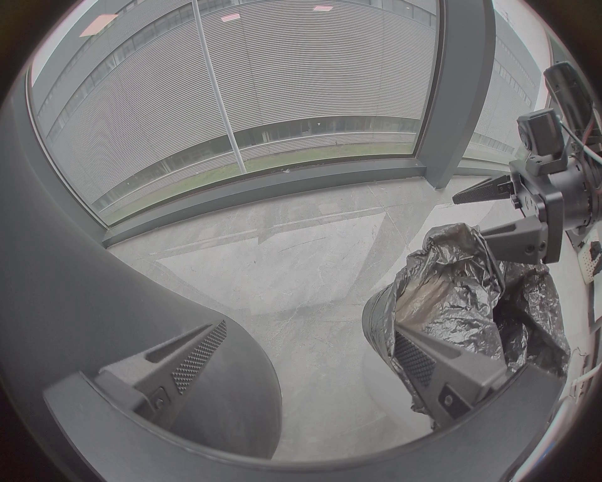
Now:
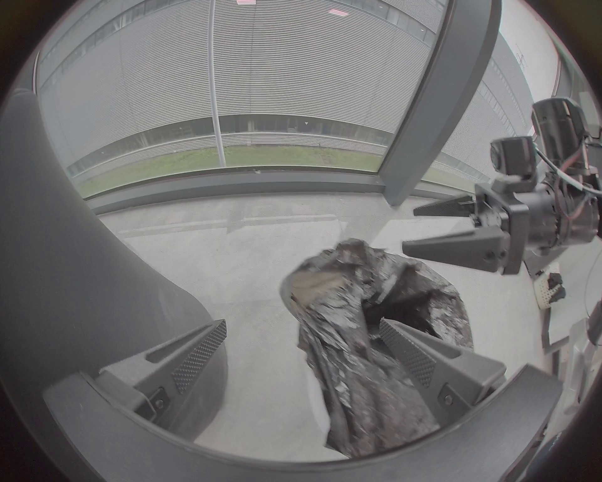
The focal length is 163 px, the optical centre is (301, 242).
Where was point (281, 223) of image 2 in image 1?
[323, 223]
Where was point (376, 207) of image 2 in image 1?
[421, 192]
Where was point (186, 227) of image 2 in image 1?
[217, 241]
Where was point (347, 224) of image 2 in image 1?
[396, 214]
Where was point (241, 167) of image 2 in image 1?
[267, 169]
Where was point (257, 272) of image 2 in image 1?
[304, 283]
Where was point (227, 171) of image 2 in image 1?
[253, 175]
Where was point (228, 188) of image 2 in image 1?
[257, 193]
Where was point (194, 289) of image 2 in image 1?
[233, 310]
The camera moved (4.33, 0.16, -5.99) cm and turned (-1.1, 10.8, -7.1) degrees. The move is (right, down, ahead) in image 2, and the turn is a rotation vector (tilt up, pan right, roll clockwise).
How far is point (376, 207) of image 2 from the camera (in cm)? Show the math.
Same point in image 1: (421, 192)
Lens distortion: too large to triangulate
Depth by eye ≈ 60.4 cm
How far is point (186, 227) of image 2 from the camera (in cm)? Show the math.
Same point in image 1: (217, 241)
Lens distortion: too large to triangulate
Depth by eye ≈ 43.5 cm
